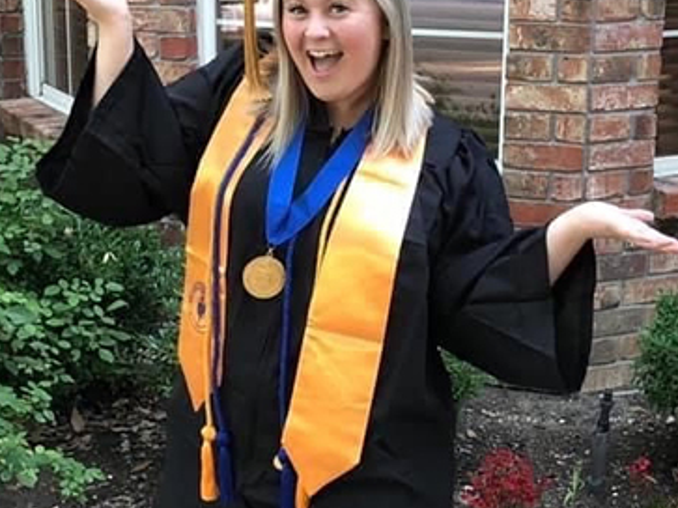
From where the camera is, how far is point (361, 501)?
2358mm

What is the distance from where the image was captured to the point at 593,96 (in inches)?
178

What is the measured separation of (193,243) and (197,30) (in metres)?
2.77

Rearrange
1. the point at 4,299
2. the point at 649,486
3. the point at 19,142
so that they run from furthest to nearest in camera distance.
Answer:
the point at 19,142
the point at 649,486
the point at 4,299

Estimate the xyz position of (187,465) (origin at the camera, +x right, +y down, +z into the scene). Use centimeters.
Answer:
(-27, 38, 254)

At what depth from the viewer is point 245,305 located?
7.78 ft

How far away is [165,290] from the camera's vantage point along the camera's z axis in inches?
171

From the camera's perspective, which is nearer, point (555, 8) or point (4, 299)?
point (4, 299)

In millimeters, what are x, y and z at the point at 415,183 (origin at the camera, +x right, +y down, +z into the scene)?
(126, -115, 2315)

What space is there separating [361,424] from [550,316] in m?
0.35

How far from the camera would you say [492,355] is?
235cm

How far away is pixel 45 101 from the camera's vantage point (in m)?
6.26

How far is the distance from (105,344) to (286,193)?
5.83 ft

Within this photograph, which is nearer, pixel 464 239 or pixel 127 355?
pixel 464 239

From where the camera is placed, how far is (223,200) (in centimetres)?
237

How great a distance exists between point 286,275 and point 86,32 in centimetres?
389

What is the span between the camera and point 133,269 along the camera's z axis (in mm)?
4377

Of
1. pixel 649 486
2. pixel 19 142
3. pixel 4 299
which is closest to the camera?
pixel 4 299

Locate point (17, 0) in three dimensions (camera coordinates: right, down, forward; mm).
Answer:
(-1413, -1113, 6237)

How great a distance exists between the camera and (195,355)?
8.07 ft

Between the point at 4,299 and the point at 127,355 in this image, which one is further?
the point at 127,355

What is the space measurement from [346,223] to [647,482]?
6.66 feet

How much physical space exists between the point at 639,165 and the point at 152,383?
5.75ft
